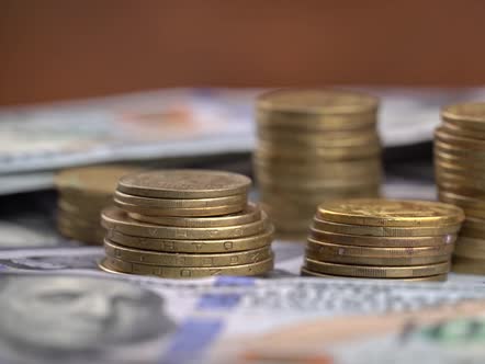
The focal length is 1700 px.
(1) If I'm looking through this camera, how far away is the brass-colored coin near (185, 272) (cm)?
Solution: 25.9
(2) From where this photo was taken, how far away is the spot at pixel (151, 313) (cm)?
Solution: 23.3
(3) What's the spatial distance between the brass-colored coin near (185, 272) and the spot at pixel (42, 308) (cm)?
Solution: 3.2
(4) Tell me the distance from the camera to the spot at pixel (158, 195). Give it in cm.
Solution: 25.9
(5) Say the depth of the spot at pixel (304, 295). Give it in cm.
Solution: 24.0
(6) Range to the spot at pixel (42, 308) (cm)?
Solution: 23.2
